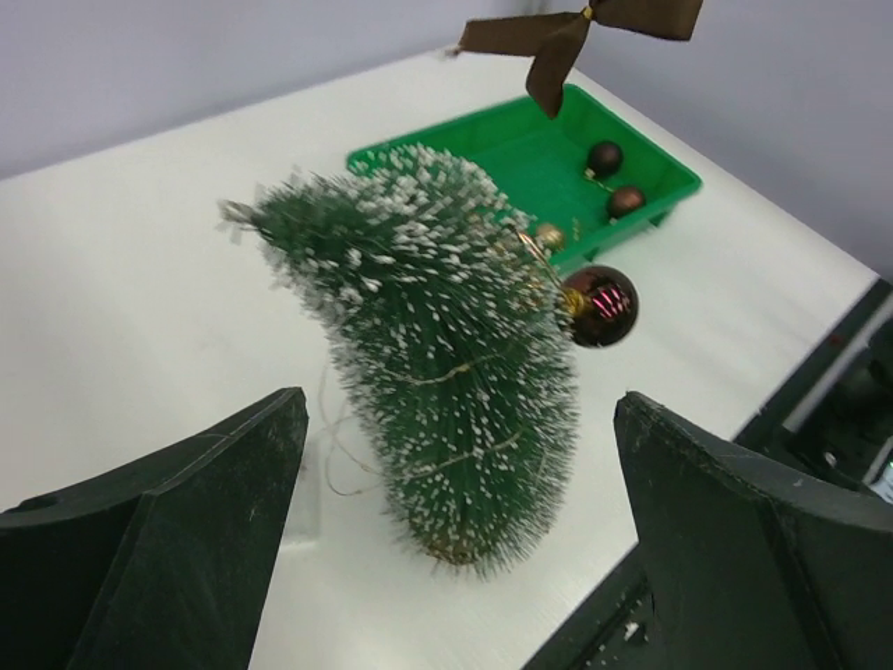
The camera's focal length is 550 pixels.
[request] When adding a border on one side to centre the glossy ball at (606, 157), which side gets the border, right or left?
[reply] right
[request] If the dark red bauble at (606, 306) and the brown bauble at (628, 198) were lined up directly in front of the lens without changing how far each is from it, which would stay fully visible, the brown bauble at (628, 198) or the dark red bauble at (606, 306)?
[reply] the dark red bauble
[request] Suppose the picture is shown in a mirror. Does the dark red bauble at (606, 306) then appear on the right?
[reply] no
